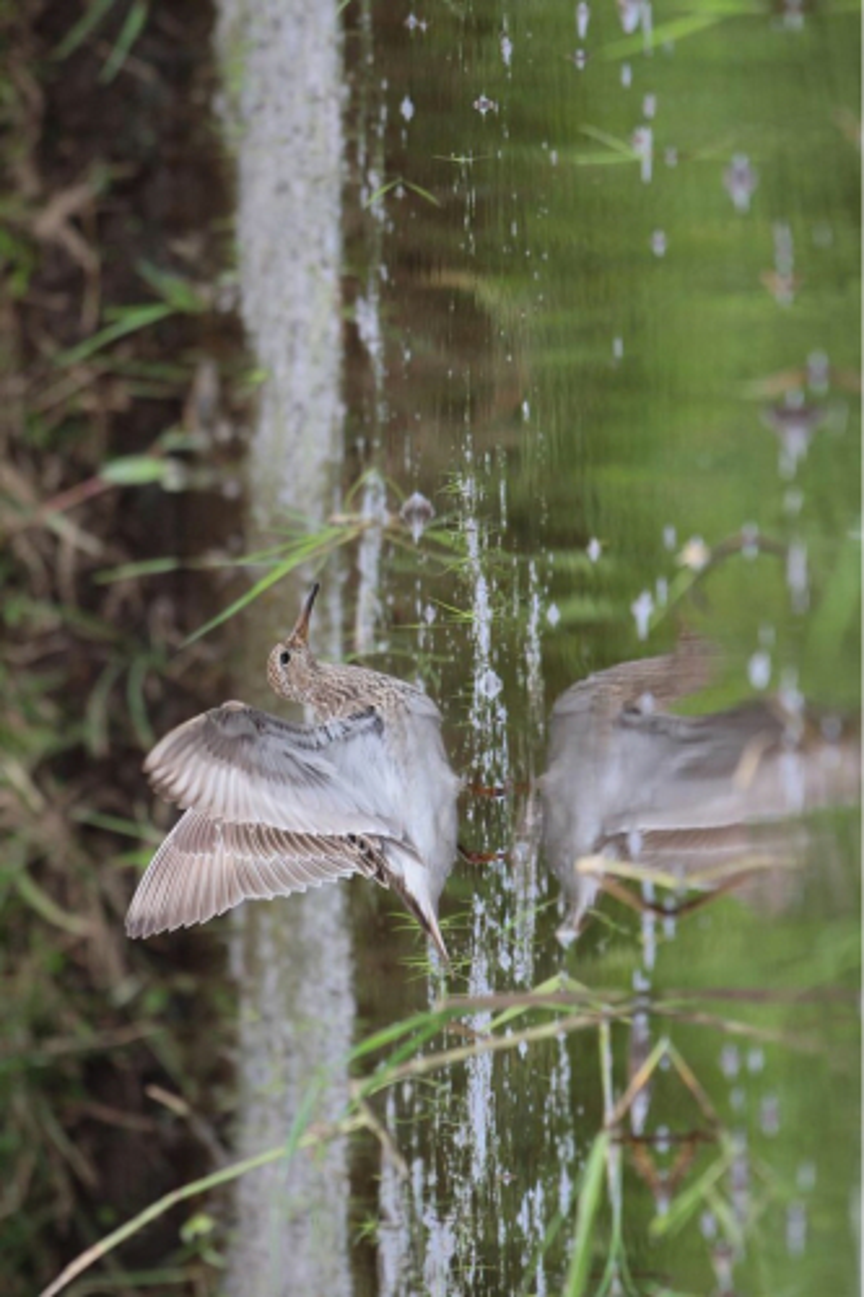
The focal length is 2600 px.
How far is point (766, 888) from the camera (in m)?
0.96
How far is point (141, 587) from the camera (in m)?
1.80
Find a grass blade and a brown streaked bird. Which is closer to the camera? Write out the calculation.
Grass blade: pixel (115, 333), depth ≈ 177.6 cm
Brown streaked bird: pixel (302, 797), depth ≈ 122.8 cm
Compare the depths: 122.8 < 177.6
Answer: brown streaked bird
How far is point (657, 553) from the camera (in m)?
1.03
